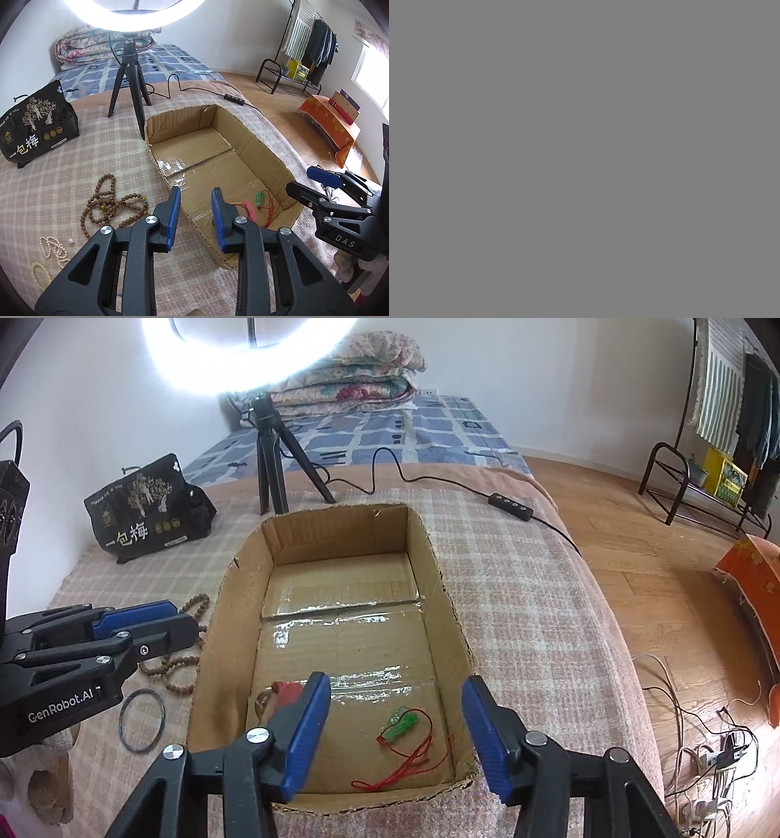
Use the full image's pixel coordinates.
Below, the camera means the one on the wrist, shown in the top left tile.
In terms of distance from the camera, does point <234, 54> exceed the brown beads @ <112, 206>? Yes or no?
Yes

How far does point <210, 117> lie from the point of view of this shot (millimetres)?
322mm

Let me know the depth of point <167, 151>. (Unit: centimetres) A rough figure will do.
27cm

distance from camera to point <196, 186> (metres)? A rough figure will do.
0.24m

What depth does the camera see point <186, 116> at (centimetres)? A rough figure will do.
29cm

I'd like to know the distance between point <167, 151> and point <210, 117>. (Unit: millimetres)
122mm

